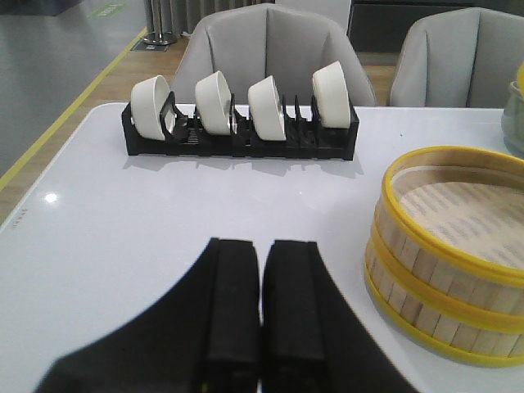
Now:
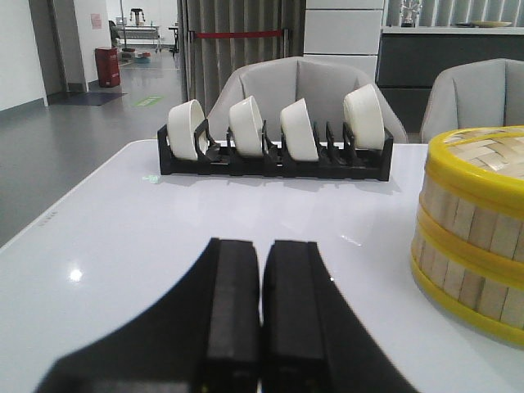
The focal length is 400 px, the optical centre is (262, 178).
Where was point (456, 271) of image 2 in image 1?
[400, 292]
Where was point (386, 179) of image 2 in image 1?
[351, 158]
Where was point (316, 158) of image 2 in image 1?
[283, 138]
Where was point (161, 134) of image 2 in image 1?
[125, 115]
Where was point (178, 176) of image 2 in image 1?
[145, 157]
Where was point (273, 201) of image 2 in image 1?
[241, 188]
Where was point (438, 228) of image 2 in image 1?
[387, 253]
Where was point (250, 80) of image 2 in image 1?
[217, 33]
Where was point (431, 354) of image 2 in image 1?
hidden
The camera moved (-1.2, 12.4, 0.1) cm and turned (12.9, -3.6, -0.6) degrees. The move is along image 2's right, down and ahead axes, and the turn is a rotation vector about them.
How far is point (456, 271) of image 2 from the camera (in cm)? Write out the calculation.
Match in image 1: (400, 292)
Lens distortion: small
Without the rotation = (400, 292) rotated by (-12.9, 3.6, 0.6) degrees = (442, 404)
Parallax in y = 404 − 271 = 133 px
Pixels from centre = 404 − 178 = 226 px
Depth = (focal length × move down − pixels from centre × move ahead) ÷ parallax = (400 × 12.4 − 226 × 0.1) ÷ 133 = (4960 − 22.6) ÷ 133 = 4937.4 ÷ 133 = 37.1 cm
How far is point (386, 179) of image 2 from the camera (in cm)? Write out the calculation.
Match in image 1: (351, 158)
Lens distortion: small
Without the rotation = (351, 158) rotated by (-12.9, 3.6, 0.6) degrees = (379, 250)
Parallax in y = 250 − 179 = 71 px
Pixels from centre = 250 − 178 = 72 px
Depth = (focal length × move down − pixels from centre × move ahead) ÷ parallax = (400 × 12.4 − 72 × 0.1) ÷ 71 = (4960 − 7.2) ÷ 71 = 4952.8 ÷ 71 = 69.8 cm
